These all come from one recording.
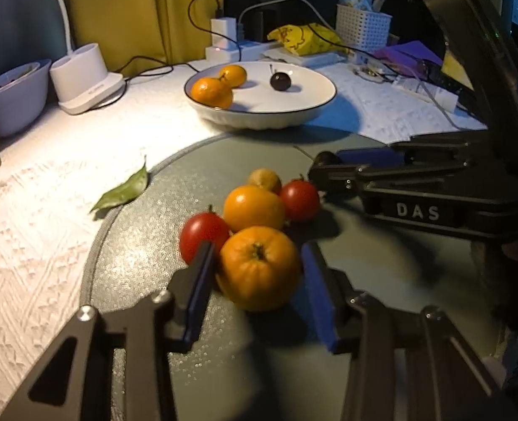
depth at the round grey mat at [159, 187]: 0.191m
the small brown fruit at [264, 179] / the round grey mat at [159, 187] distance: 0.085m
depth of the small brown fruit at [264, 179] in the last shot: 0.170m
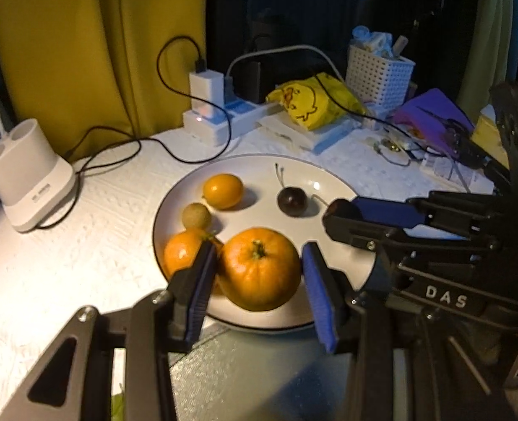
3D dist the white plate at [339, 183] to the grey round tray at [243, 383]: 0.191m
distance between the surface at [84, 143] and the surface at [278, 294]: 0.321m
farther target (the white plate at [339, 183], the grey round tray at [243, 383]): the white plate
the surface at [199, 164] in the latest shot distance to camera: 0.294m
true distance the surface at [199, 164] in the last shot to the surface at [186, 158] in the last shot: 0.020m
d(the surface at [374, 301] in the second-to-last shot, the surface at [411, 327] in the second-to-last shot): 0.017m
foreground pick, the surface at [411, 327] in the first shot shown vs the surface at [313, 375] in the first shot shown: the surface at [411, 327] in the first shot shown
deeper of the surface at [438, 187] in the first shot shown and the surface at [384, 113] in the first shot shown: the surface at [384, 113] in the first shot shown
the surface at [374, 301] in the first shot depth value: 0.076m
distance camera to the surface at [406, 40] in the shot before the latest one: 0.778m
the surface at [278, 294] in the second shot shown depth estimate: 0.113m
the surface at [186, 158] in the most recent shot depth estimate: 0.299m
